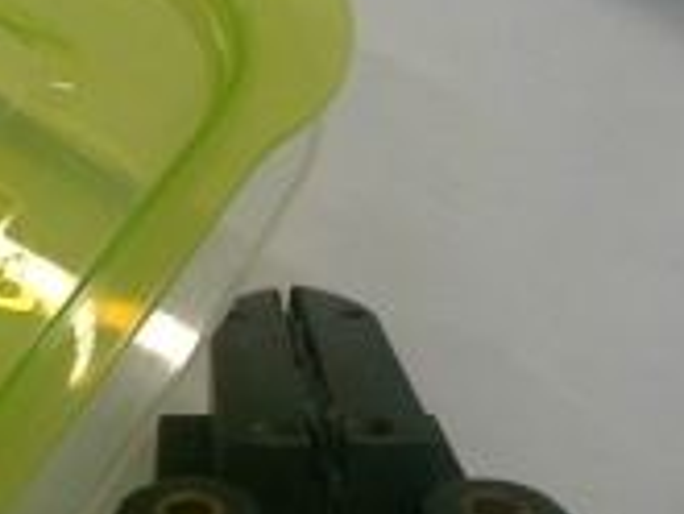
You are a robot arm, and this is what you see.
### camera to the spot at pixel (420, 213) distance pls
Measure in cm. Digits only.
15.8

### Estimate depth: the spot at pixel (607, 254). Measure in cm. Digits only.
16.4

### Which sits further from the lens, the spot at pixel (89, 126) or the spot at pixel (325, 72)?
spot at pixel (325, 72)

### What is the direct line distance between the spot at pixel (35, 97) and the spot at pixel (325, 72) in cm? Digits only.
5.2

### I'd like the distance from the camera to the spot at pixel (35, 97). Measure in cm. Digits only.
14.3

